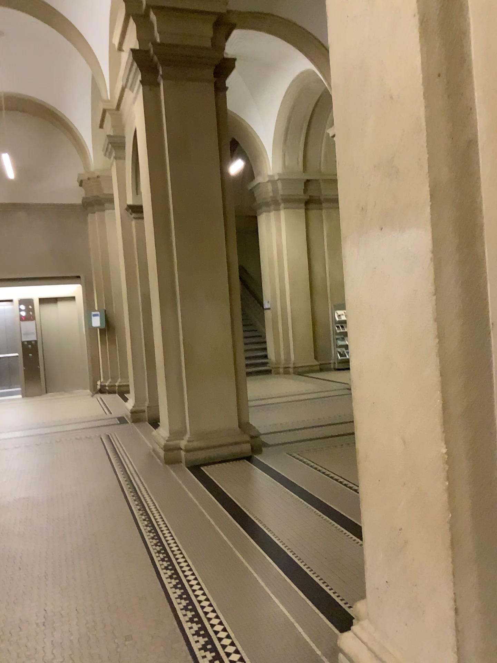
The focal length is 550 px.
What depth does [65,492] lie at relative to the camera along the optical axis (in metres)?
4.78

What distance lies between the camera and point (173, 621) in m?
2.69

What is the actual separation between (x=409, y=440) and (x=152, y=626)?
67.4 inches

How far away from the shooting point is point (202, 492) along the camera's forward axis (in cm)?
461

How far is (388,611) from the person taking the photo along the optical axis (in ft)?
6.43

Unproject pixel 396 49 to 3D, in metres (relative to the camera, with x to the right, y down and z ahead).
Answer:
(0.45, -0.84, 1.68)

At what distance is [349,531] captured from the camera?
3635 mm

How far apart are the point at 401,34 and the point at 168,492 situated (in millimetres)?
3930

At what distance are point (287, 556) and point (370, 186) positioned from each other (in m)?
2.35

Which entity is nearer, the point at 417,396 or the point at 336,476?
the point at 417,396

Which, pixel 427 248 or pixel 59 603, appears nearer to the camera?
pixel 427 248

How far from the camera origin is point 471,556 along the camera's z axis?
64.0 inches

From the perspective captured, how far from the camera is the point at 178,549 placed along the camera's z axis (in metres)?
3.51

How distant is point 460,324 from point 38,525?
3576 millimetres

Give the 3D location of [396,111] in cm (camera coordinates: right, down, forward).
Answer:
(46, -66, 170)

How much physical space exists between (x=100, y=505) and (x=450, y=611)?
10.9 ft

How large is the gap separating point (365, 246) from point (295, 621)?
183cm

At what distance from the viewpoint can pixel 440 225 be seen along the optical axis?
5.31ft

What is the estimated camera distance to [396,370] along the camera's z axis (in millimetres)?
1817

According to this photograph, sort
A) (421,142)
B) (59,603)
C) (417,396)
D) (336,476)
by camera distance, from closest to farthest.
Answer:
(421,142)
(417,396)
(59,603)
(336,476)

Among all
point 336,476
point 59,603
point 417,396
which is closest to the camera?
point 417,396

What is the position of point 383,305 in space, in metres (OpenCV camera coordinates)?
(0.46, -0.06, 1.86)

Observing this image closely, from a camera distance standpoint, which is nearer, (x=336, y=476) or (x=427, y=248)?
(x=427, y=248)
